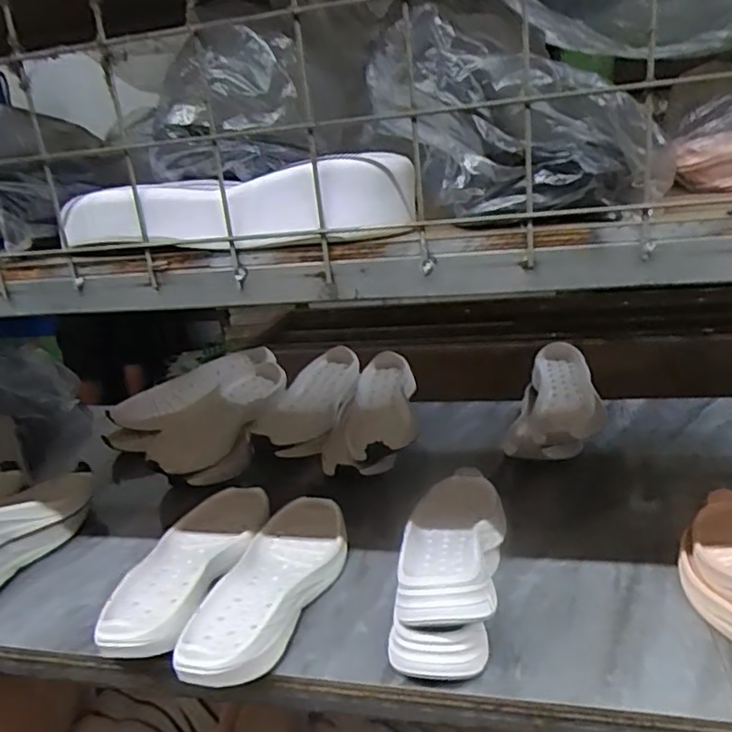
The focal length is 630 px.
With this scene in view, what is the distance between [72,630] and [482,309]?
1831mm

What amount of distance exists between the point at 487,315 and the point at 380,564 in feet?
5.319

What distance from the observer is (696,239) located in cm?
38.0

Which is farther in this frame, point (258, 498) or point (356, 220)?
point (258, 498)

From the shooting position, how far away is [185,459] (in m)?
1.054

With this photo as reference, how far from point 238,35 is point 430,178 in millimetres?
187

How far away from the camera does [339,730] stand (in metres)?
1.179

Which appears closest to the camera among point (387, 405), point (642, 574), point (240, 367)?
point (642, 574)

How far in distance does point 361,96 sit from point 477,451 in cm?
56.8

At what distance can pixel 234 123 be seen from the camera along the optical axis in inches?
19.83

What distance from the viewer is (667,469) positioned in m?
0.897

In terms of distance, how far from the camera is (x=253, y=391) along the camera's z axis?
1126mm

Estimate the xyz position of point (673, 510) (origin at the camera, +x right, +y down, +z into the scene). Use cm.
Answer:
(40.4, 18.9, 82.7)

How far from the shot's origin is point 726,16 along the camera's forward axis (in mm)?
381

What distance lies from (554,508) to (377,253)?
574mm

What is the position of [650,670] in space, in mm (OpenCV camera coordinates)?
(248, 265, 549)

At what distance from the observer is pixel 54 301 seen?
1.658 feet

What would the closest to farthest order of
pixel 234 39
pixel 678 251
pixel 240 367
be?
pixel 678 251 < pixel 234 39 < pixel 240 367

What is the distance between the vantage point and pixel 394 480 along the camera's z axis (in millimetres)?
928

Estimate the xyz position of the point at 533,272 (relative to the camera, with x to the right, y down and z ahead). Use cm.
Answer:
(10.8, -6.0, 40.6)

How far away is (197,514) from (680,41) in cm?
72.9

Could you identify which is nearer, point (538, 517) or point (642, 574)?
point (642, 574)

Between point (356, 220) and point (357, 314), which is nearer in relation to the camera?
point (356, 220)
